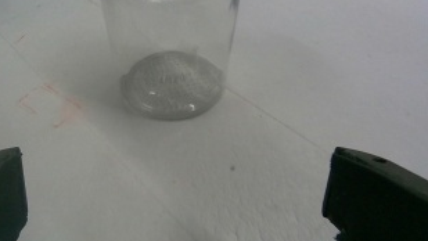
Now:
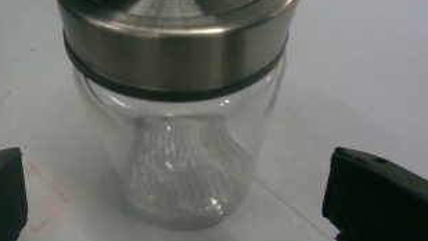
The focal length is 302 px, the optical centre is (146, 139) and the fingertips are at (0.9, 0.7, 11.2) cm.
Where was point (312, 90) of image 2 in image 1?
[272, 32]
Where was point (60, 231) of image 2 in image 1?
[75, 126]
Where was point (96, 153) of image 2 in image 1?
[102, 74]
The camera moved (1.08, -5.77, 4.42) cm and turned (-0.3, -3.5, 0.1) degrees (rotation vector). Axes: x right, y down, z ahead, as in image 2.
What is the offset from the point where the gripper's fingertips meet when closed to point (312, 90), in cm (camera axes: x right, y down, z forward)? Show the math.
Match in image 1: (272, 32)
Lens distortion: small
Without the rotation = (272, 32) rotated by (0.3, 3.5, -0.1) degrees = (294, 27)
Disparity in y = 27 - 90 = -63 px
Pixels from centre = 27 - 139 = -112 px
Depth = (focal length * move down - pixels from centre * move ahead) / disparity = (302 * (-5.77) - (-112) * 4.42) / (-63) = (-1742.54 - (-495.04)) / (-63) = -1247.5 / (-63) = 19.8 cm
Right of the camera = (x - centre x) * depth / focal length = (312 - 146) * 19.8 / 302 = 10.9 cm
Down from the camera = (y - centre y) * depth / focal length = (90 - 139) * 19.8 / 302 = -3.2 cm
Offset = (right, down, depth) - fingertips = (10.9, -3.2, 19.8) - (0.9, 0.7, 11.2) = (10.0, -3.9, 8.6) cm
If I closed now, would that point be between the fingertips? no
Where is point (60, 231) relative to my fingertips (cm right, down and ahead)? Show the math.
Match in image 1: (75, 126)
Lens distortion: small
Without the rotation = (75, 126) rotated by (0.3, 3.5, -0.1) degrees = (94, 125)
Disparity in y = 125 - 231 = -106 px
Pixels from centre = 125 - 139 = -14 px
Depth = (focal length * move down - pixels from centre * move ahead) / disparity = (302 * (-5.77) - (-14) * 4.42) / (-106) = (-1742.54 - (-61.88)) / (-106) = -1680.66 / (-106) = 15.9 cm
Right of the camera = (x - centre x) * depth / focal length = (60 - 146) * 15.9 / 302 = -4.5 cm
Down from the camera = (y - centre y) * depth / focal length = (231 - 139) * 15.9 / 302 = 4.8 cm
Offset = (right, down, depth) - fingertips = (-4.5, 4.8, 15.9) - (0.9, 0.7, 11.2) = (-5.4, 4.1, 4.7) cm
If I closed now, would that point be between the fingertips? no
